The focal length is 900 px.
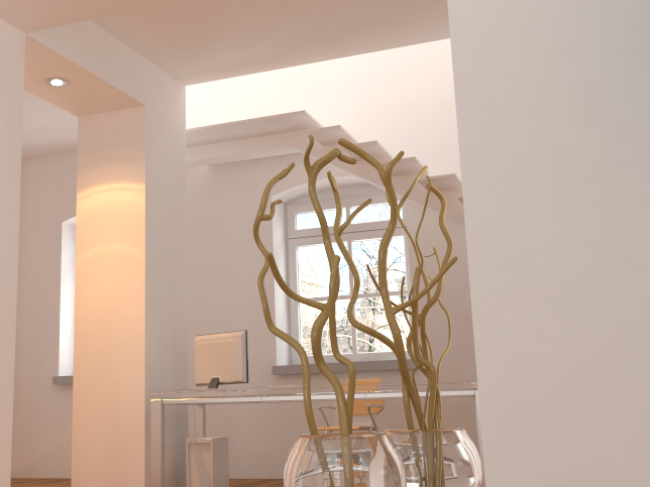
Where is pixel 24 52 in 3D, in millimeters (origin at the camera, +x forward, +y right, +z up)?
(5530, -1905, 1211)

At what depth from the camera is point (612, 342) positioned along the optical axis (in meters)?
1.35

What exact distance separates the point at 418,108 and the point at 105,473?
13.8 ft

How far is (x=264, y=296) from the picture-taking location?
1590 mm

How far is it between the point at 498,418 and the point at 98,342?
227 inches

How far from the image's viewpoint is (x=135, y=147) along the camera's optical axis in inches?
274

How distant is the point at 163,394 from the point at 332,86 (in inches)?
148

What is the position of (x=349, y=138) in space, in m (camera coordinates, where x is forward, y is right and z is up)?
(7.61, 0.21, 0.89)

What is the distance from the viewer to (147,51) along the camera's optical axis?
6935 millimetres

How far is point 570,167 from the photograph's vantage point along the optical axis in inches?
55.4

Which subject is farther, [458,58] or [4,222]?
[4,222]

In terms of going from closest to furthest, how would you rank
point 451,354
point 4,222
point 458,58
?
point 458,58 → point 4,222 → point 451,354

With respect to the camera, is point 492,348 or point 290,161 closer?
point 492,348

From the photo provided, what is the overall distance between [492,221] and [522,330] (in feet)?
0.58

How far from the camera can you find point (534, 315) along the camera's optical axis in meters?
1.39

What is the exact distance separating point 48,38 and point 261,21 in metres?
1.57

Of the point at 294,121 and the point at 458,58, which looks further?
the point at 294,121

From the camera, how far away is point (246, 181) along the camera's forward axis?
8.73m

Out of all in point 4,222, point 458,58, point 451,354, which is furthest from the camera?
point 451,354

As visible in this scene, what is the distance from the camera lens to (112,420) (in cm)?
662

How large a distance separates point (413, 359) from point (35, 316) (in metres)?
8.19

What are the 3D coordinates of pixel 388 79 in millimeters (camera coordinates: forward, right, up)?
(8433, 591, 1548)

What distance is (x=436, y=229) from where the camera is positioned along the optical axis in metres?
8.05
